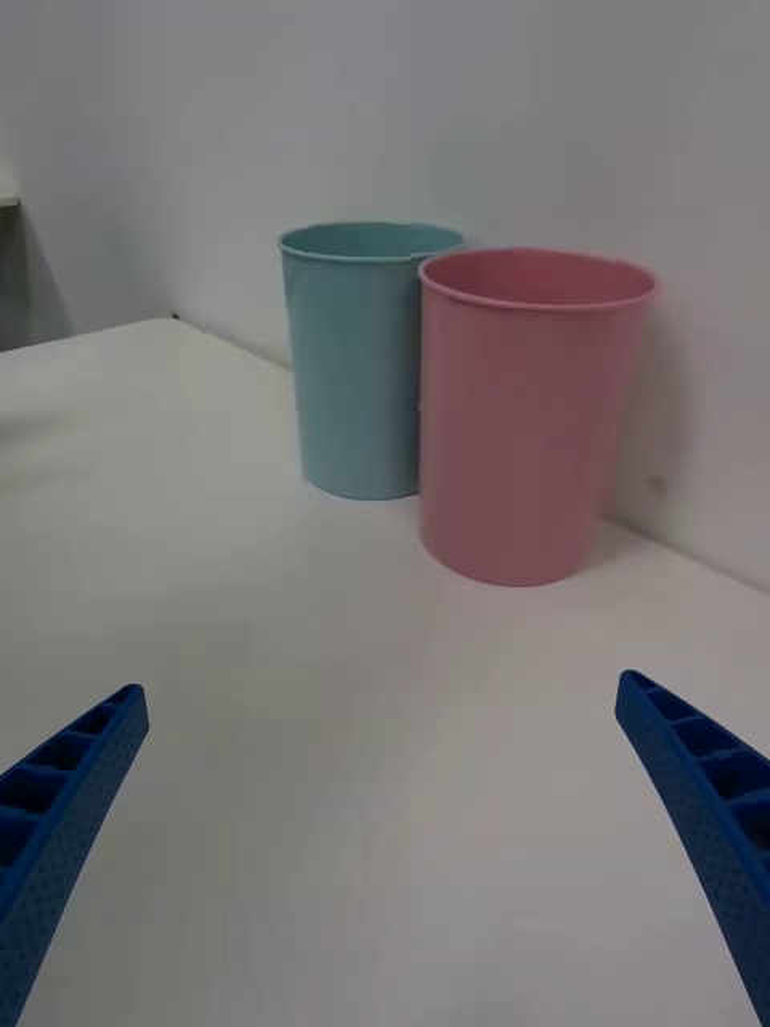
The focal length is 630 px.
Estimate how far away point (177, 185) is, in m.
0.939
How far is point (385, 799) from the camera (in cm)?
34.9
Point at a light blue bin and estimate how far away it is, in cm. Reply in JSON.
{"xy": [353, 312], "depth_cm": 49.7}
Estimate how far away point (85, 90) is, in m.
1.039
